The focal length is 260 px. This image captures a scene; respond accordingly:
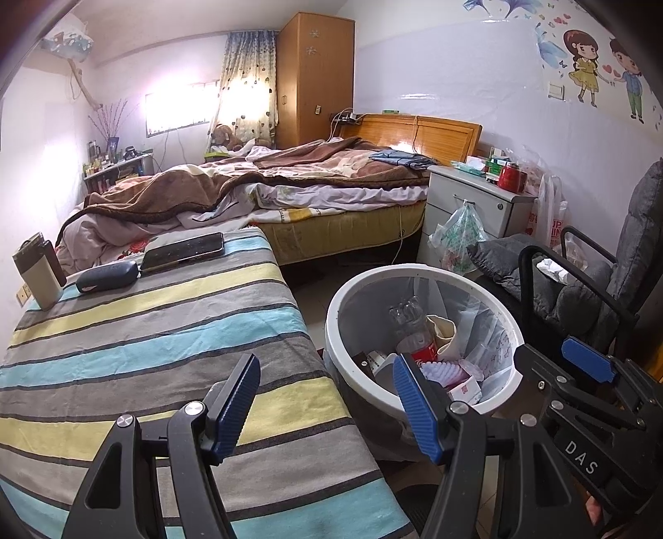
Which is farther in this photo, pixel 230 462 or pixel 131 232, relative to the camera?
pixel 131 232

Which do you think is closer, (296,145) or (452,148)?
(452,148)

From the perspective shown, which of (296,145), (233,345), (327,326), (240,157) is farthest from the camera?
(296,145)

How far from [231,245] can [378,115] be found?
1.777m

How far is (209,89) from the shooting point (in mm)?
1831

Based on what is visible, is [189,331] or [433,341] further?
[433,341]

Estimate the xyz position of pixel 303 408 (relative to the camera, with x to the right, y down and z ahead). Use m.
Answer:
(-0.020, 0.093, 0.188)

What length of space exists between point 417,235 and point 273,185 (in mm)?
685

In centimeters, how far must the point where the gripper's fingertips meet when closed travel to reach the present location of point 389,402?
9.2

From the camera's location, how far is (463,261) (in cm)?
82.3

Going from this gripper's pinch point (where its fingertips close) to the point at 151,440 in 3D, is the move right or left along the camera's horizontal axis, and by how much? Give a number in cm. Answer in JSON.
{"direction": "left", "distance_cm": 5.7}

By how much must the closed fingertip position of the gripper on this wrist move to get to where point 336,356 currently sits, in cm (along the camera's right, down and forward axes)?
(0.7, 2.5, 9.7)

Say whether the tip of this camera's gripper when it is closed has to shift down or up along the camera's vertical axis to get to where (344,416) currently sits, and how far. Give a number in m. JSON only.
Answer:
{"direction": "down", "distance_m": 0.064}

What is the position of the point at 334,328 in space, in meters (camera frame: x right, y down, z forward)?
(0.005, 0.037, 0.256)

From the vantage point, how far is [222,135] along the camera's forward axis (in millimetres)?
2117

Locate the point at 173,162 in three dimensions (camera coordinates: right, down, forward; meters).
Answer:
(-1.679, -1.391, 2.120)

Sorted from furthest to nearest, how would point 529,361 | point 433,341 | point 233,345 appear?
1. point 433,341
2. point 233,345
3. point 529,361

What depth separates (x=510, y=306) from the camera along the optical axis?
466 millimetres

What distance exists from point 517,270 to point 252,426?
2.001 ft

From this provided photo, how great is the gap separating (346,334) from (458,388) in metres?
0.148

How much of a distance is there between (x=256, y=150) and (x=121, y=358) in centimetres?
184.7

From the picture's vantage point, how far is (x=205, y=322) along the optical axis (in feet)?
0.853

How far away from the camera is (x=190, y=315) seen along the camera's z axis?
26.9 cm

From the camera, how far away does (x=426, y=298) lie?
1.193 feet

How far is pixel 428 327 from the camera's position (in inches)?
13.23

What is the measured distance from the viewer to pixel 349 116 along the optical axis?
5.751 feet

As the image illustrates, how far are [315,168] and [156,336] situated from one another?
4.383 feet
